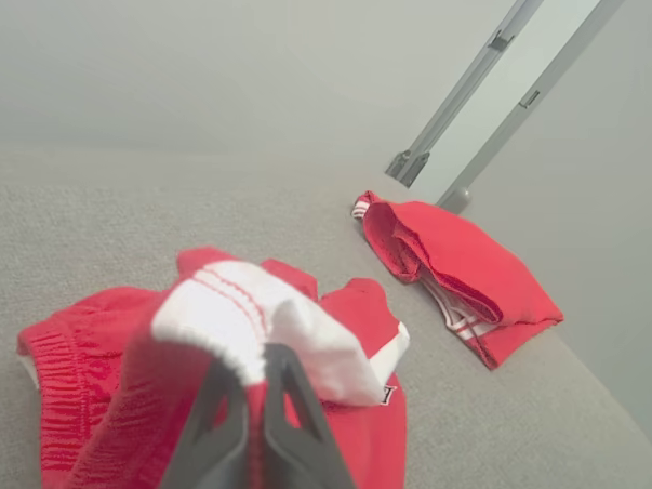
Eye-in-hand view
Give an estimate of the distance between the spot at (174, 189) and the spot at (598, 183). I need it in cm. 82.4 centimeters.
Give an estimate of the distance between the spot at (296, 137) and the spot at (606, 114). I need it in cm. 52.7 centimeters.
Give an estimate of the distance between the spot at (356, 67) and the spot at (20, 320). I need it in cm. 79.3 centimeters.
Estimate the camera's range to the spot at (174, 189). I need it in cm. 40.5 centimeters.
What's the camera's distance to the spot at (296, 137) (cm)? 97.1 centimeters.
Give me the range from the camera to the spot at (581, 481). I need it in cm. 39.7 centimeters.
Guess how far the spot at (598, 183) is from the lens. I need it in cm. 98.4 centimeters.
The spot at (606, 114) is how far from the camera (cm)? 98.4 centimeters.
